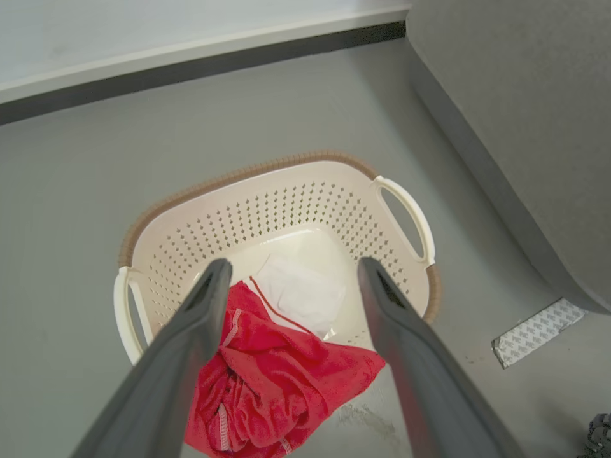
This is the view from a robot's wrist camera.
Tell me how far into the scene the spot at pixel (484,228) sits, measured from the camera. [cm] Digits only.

54.4

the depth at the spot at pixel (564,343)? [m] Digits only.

0.483

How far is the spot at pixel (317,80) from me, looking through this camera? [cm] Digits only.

62.4

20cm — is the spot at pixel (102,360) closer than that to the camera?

no

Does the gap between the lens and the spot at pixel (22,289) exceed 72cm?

no

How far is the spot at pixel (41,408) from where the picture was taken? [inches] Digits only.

13.5

